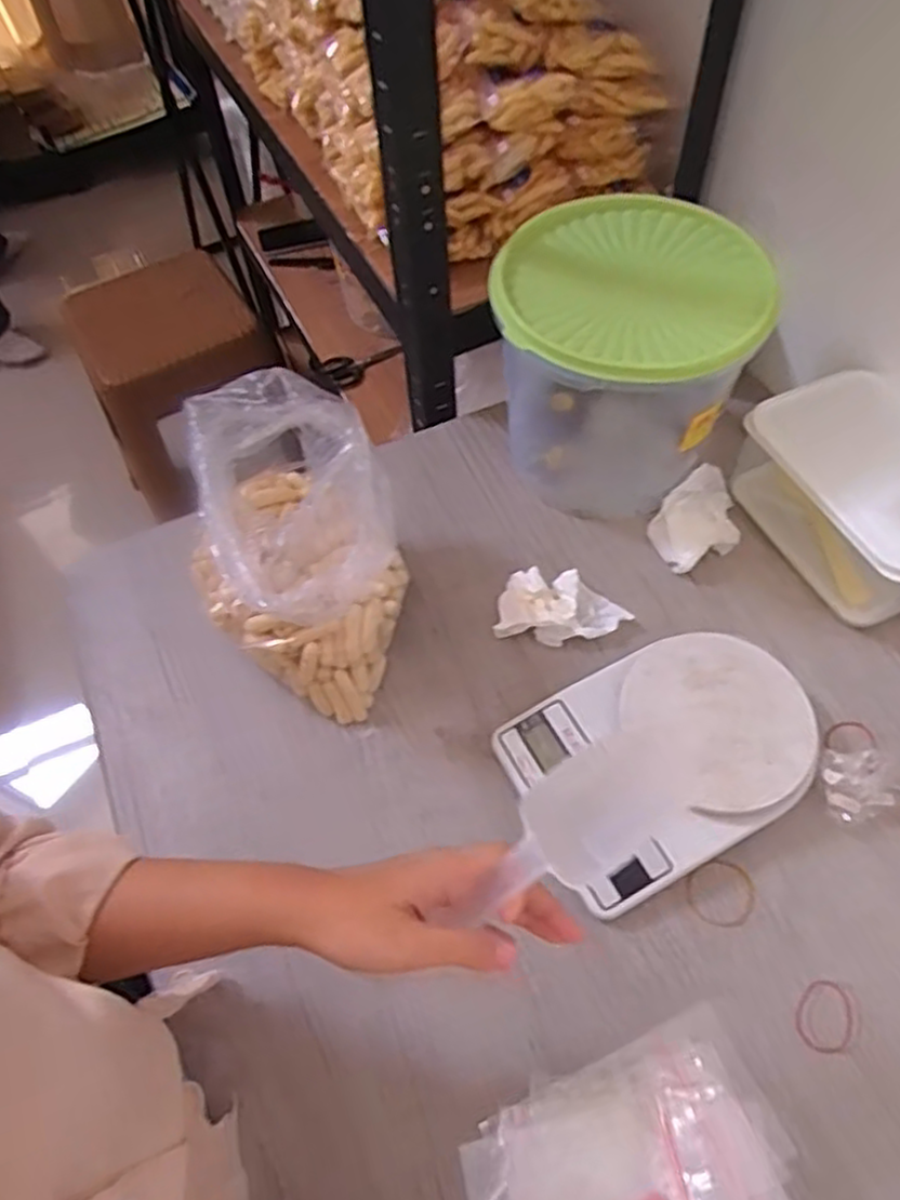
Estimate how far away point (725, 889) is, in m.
0.512
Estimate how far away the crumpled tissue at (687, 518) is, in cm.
65.9
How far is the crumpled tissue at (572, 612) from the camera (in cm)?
62.4
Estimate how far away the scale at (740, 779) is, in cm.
55.2
